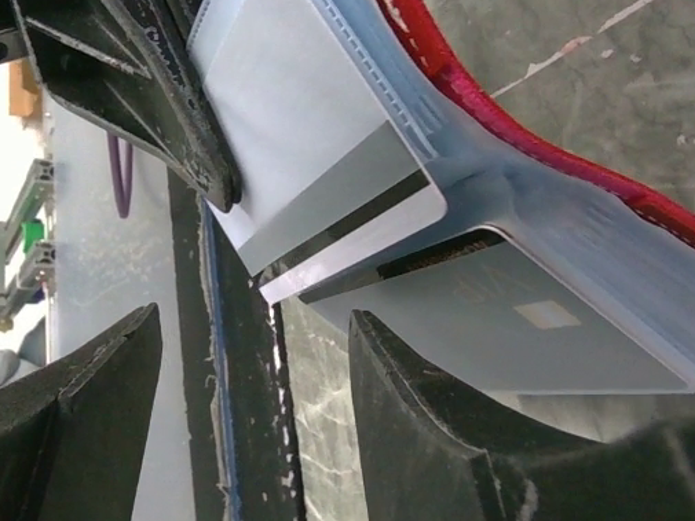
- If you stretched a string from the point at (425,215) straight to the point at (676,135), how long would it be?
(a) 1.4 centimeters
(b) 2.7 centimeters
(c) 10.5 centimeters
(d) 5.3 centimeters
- (c)
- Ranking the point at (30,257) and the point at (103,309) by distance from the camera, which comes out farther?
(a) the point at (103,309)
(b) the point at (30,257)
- (b)
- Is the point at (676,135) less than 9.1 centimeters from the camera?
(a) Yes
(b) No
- (b)
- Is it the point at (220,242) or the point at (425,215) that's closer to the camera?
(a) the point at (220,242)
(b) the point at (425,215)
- (b)
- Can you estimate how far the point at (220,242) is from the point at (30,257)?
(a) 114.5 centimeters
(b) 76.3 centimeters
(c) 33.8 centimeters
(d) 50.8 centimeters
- (d)
